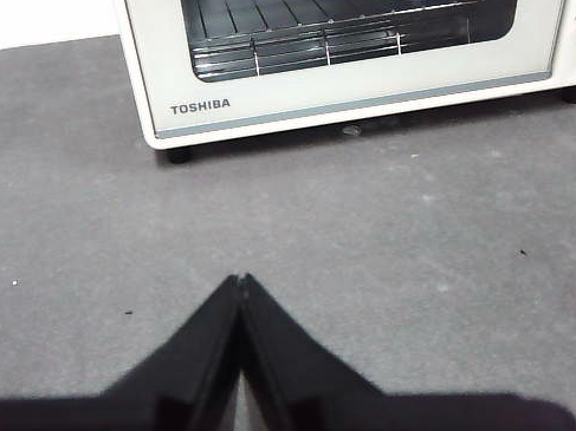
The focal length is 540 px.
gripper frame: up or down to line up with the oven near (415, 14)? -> up
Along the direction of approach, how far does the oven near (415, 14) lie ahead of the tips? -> 27.0cm
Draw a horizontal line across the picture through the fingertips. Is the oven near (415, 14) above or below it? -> above
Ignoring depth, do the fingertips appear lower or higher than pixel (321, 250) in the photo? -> lower
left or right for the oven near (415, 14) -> right
